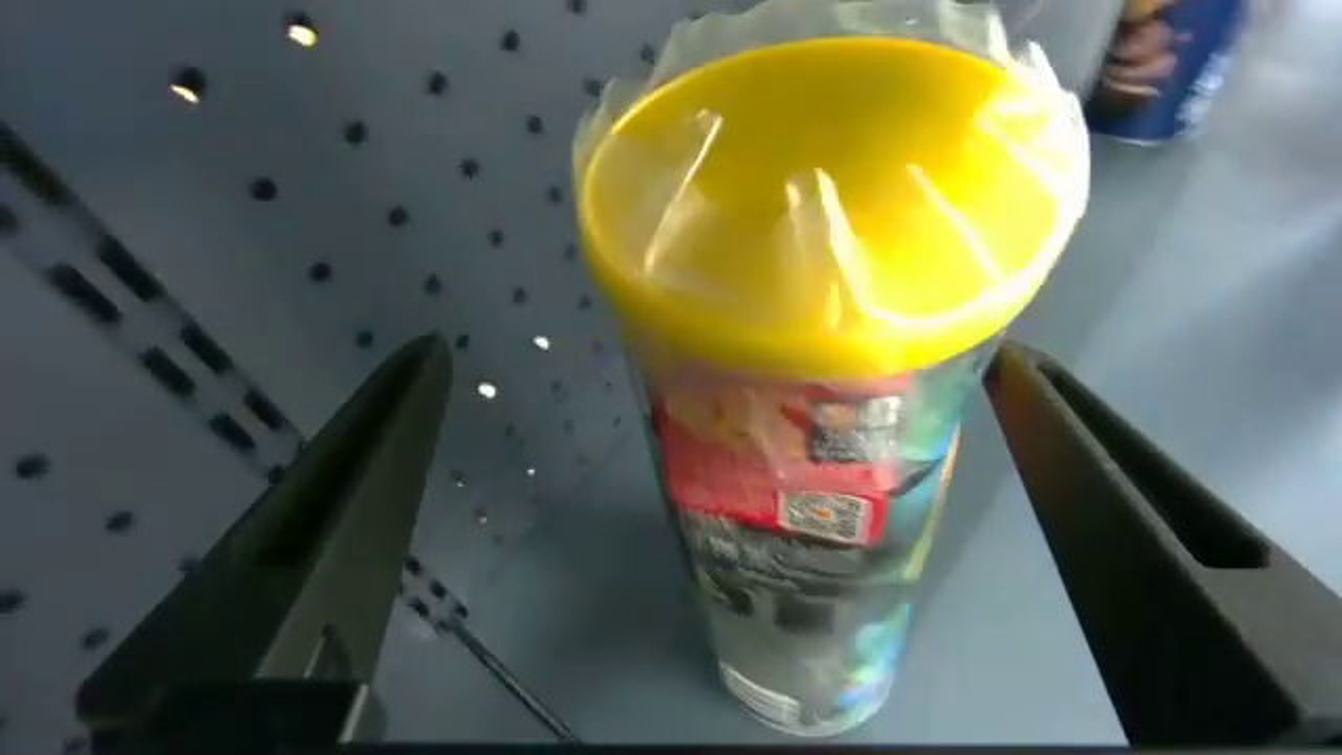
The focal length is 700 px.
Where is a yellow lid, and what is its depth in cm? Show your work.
Location: (827, 217)
Opposite edges: (579, 216), (1065, 199)
Size in pixels = sqrt((1065 - 579)**2 + (216 - 199)**2) = 486 px
Actual size ~ 6.7 cm
Depth = focal length * actual size / size in pixels = 700 * 6.7 / 486 = 9.7 cm
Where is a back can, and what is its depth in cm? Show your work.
Location: (1166, 61)
Opposite edges: (1112, 44), (1219, 85)
Size in pixels = sqrt((1219 - 1112)**2 + (85 - 44)**2) = 115 px
Actual size ~ 6.4 cm
Depth = focal length * actual size / size in pixels = 700 * 6.4 / 115 = 39.0 cm
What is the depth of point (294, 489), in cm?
8.7
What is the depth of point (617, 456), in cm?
32.0
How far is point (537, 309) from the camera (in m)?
0.250
